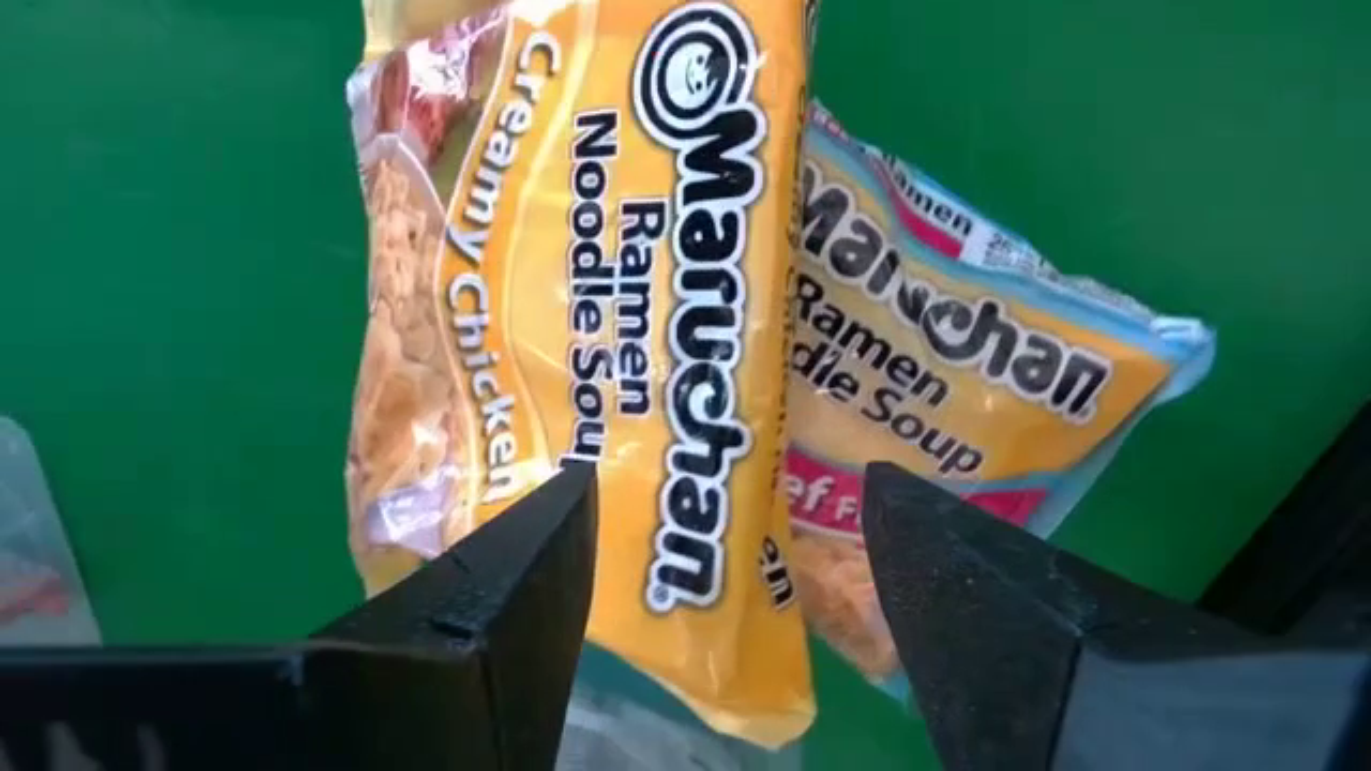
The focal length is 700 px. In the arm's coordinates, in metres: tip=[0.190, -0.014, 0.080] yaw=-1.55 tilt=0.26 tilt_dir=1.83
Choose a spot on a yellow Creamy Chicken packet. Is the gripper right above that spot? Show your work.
Yellow Creamy Chicken packet: at (579, 322)
Going straight down, the gripper lands at: (749, 500)
Gap right in the picture ~ -0.035 m
Gap up in the picture ~ 0.021 m
Picture right, in the arm's axes = (cos(yaw), sin(yaw)) = (cos(-1.55), sin(-1.55)) = (0.021, -1.000)
Picture up, in the arm's axes = (-sin(yaw), cos(yaw)) = (1.000, 0.021)
Move = gap right * picture right + gap up * picture up = -0.035 * (0.021, -1.000) + 0.021 * (1.000, 0.021) = (0.020, 0.035) m
New position = tip + move = (0.190, -0.014) + (0.020, 0.035) = (0.210, 0.021) m
Distance to move = sqrt(0.020**2 + 0.035**2) = 0.040 m
Lined up (within 0.02 m)? 0.040 >= 0.02, so no
